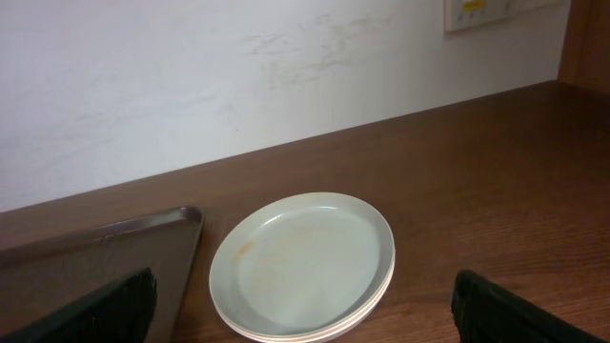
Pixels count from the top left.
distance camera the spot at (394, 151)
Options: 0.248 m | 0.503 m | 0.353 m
0.503 m
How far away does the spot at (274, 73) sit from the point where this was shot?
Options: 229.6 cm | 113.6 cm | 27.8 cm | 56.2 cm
56.2 cm
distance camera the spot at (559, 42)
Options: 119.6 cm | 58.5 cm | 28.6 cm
58.5 cm
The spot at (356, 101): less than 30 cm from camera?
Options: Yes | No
No
